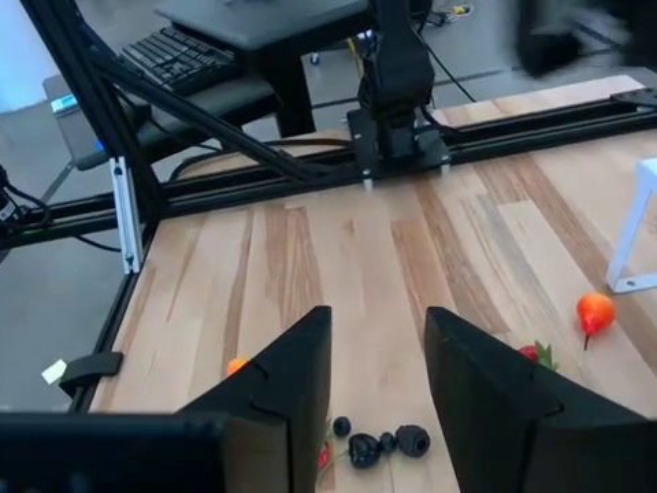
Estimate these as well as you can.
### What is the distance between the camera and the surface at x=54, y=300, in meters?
1.851 m

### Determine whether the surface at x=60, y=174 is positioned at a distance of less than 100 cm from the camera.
no

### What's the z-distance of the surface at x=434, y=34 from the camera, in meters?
3.464 m

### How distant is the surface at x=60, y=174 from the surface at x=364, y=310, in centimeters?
288.7 cm

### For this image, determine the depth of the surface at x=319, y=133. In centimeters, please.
75.2 cm

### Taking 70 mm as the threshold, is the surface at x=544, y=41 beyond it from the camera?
yes

